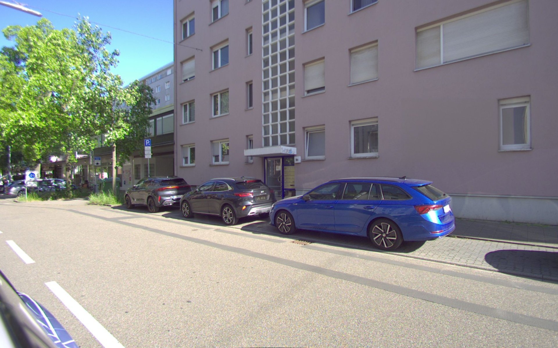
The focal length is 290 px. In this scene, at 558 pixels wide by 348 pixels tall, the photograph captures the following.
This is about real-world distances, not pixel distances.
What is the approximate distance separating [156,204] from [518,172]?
1276cm

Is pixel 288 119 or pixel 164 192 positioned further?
pixel 288 119

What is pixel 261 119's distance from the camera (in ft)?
47.5

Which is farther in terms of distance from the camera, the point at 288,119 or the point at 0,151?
the point at 0,151

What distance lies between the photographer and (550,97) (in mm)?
7478

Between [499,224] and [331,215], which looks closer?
[331,215]

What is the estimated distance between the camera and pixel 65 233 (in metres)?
8.19

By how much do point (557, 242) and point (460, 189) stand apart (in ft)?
9.63

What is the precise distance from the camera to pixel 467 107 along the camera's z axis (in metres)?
8.88

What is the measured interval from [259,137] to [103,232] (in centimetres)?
815

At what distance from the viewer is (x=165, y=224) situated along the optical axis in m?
10.0

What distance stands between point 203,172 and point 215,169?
1.17 metres

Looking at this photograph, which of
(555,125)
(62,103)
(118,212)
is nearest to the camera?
(555,125)

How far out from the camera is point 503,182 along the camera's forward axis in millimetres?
8105

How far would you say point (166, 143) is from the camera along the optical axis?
2489cm

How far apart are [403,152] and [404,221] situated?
4876 mm

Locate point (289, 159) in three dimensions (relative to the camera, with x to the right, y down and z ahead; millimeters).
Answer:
(797, -739, 16111)

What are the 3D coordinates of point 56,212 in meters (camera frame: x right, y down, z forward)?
(-10.42, 1.85, 13.85)

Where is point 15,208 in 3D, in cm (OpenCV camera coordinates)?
(-1474, 194, 1647)

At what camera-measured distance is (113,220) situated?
35.5 ft

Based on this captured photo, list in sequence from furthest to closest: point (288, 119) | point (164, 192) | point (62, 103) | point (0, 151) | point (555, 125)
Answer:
point (0, 151), point (62, 103), point (288, 119), point (164, 192), point (555, 125)

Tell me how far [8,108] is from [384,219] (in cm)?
3800

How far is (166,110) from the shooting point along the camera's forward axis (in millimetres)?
24853
